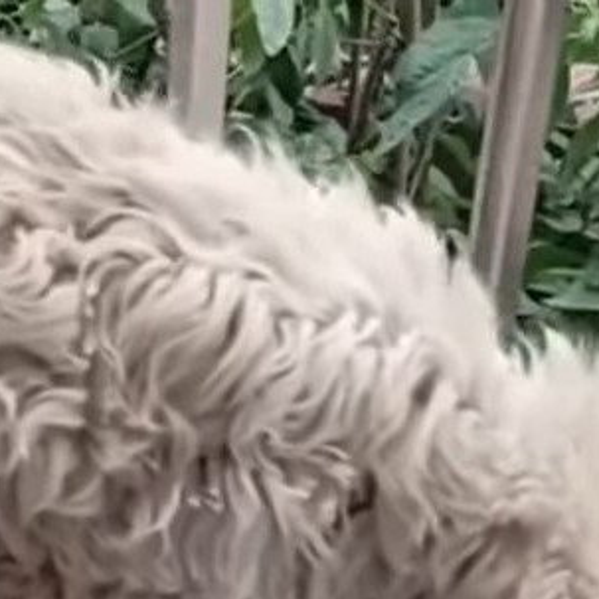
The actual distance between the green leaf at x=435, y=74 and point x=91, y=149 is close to 0.45 metres.
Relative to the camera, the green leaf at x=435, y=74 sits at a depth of 2.00 metres.
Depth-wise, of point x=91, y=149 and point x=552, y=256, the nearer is point x=91, y=149.
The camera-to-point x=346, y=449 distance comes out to 1.59 metres.
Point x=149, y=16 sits 2.06 metres from the camera.
